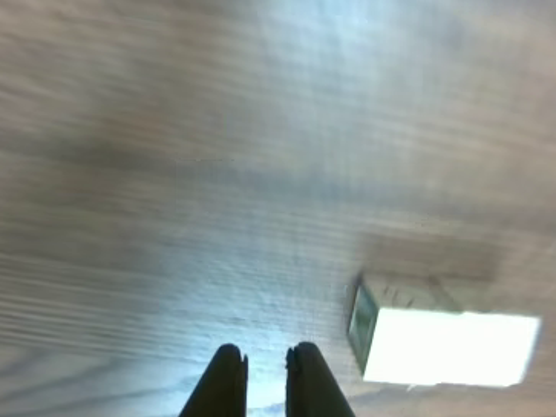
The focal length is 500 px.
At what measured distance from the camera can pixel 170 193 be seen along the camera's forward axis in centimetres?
19.1

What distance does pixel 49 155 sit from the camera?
182 mm

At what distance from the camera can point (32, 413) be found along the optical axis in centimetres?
21.5

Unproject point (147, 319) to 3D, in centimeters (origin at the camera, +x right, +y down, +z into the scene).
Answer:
(-5.4, 4.6, 20.6)

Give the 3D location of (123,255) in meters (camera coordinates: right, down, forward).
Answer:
(-0.062, 0.019, 0.197)

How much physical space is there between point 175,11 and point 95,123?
0.050 meters

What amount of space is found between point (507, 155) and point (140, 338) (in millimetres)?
167

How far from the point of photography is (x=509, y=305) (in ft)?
0.725

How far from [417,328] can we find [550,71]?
0.360ft

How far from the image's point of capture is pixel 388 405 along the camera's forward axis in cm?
23.2

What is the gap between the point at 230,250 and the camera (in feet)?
0.658

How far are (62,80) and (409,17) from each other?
5.02 inches

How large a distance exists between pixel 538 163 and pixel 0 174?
8.24 inches

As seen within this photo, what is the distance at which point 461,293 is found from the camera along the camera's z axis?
20.9 centimetres

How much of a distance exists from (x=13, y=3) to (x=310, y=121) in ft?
0.369

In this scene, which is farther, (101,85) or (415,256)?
(415,256)

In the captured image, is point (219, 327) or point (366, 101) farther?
point (219, 327)

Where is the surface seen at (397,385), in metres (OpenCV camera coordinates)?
(0.054, 0.080, 0.228)

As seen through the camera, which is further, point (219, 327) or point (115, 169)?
point (219, 327)

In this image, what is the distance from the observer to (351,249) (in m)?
0.206

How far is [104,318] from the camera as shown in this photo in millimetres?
204
